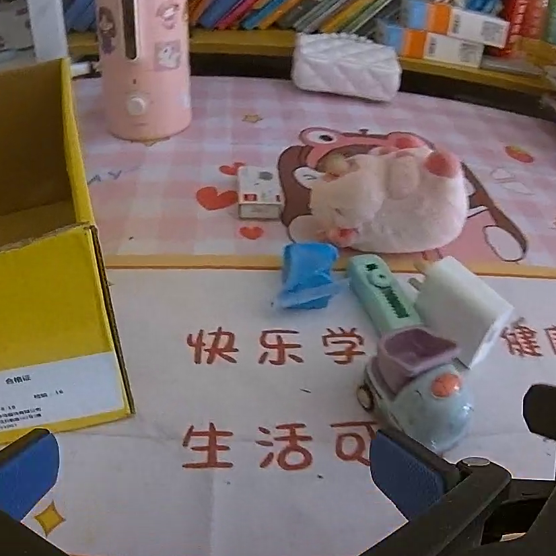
**Question:** Which half of the frame is the worse place to drop a tool that must not touch the blue toy car, left or right?
**Answer:** right

**Question:** Would moving the pink plush toy rightward in the camera view bring it horizontally closer to the pink humidifier?
**Answer:** no

**Question:** To fill a windowsill from end to end, which would you need a smaller number of, the white quilted pouch or the small white card box near <258, 194>?
**Answer:** the white quilted pouch

**Question:** Which side of the pink humidifier needs a block so the pink plush toy can't slide sideways into it, right or left, from the camera's view?
**Answer:** right

**Question:** Would making a life-size cutout of the small white card box near <258, 194> as large as the white quilted pouch really is require scaling it down?
**Answer:** no

